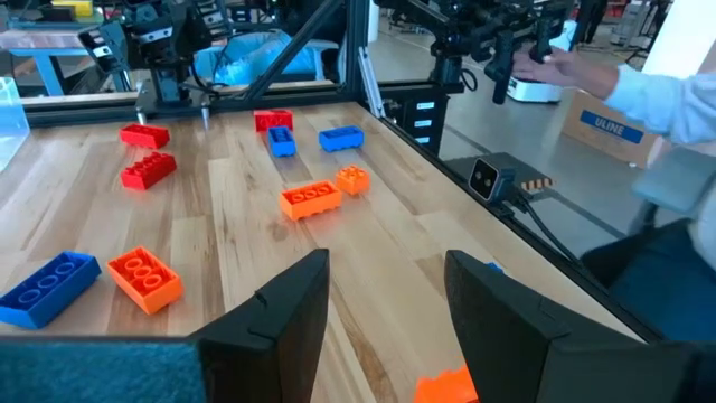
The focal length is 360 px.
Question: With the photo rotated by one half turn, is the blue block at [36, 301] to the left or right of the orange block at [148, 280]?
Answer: right

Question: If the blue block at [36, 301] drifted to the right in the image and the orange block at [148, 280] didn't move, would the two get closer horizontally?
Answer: yes

